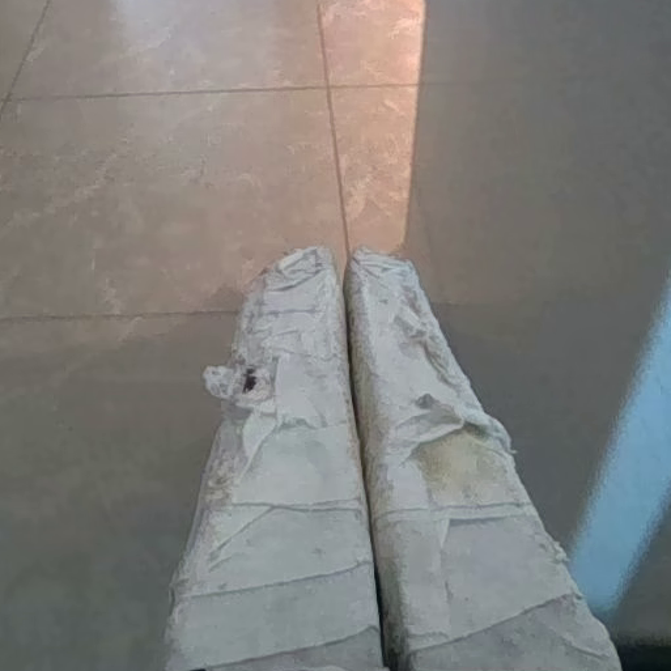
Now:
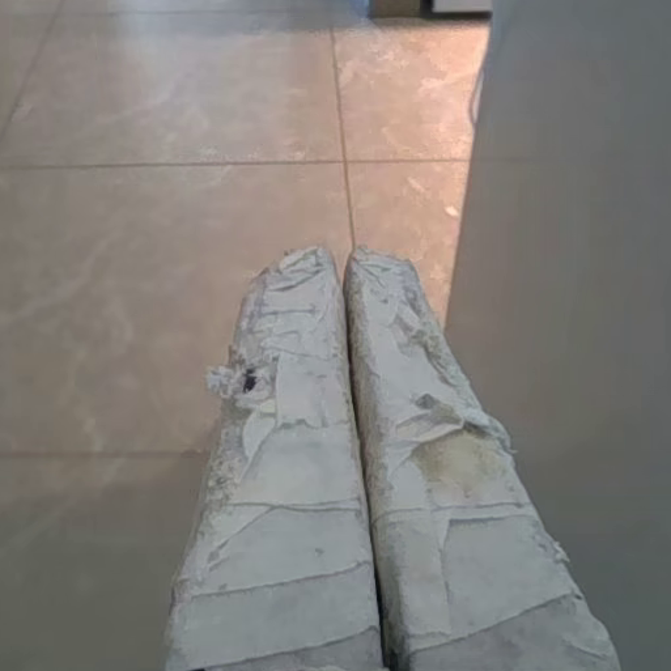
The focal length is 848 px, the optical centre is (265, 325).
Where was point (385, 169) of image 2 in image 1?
[363, 92]
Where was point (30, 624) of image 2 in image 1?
[67, 438]
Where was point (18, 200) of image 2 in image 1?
[37, 124]
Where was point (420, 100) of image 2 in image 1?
[395, 36]
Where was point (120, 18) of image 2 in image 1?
out of view
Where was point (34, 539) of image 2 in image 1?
[67, 378]
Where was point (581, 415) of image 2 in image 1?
[491, 157]
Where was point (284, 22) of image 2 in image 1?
out of view
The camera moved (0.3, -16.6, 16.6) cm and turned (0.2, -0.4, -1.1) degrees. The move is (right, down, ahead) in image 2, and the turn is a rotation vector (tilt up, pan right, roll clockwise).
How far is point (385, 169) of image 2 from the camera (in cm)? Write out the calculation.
Same point in image 1: (363, 92)
Lens distortion: small
With the camera's turn undone = (363, 92) rotated by (-0.2, 0.4, 1.1) degrees = (373, 97)
Shift in y = 97 - 169 = -72 px
Pixels from centre = 97 - 325 = -228 px
Depth = (focal length * move down - pixels from centre * move ahead) / shift = (848 * (-16.6) - (-228) * 16.6) / (-72) = (-14076.8 - (-3784.8)) / (-72) = -10292 / (-72) = 142.9 cm
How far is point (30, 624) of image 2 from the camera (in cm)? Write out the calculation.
Same point in image 1: (67, 438)
Lens distortion: small
With the camera's turn undone = (67, 438) rotated by (-0.2, 0.4, 1.1) degrees = (71, 437)
Shift in y = 437 - 624 = -187 px
Pixels from centre = 437 - 325 = 112 px
Depth = (focal length * move down - pixels from centre * move ahead) / shift = (848 * (-16.6) - 112 * 16.6) / (-187) = (-14076.8 - 1859.2) / (-187) = -15936 / (-187) = 85.2 cm
